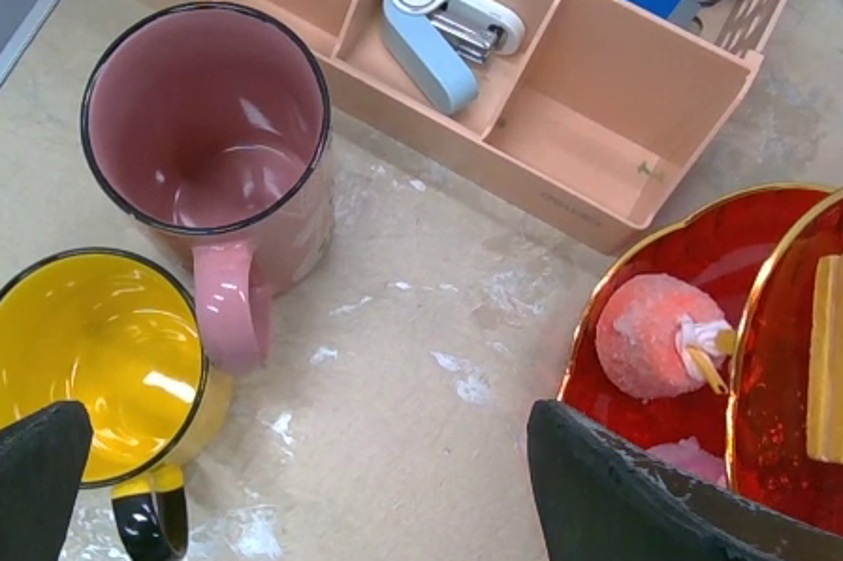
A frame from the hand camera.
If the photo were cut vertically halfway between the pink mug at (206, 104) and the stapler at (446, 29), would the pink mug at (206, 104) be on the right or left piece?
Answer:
Left
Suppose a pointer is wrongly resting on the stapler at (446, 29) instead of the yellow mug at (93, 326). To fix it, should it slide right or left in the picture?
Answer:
Left
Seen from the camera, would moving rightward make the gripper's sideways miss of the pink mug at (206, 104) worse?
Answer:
Yes
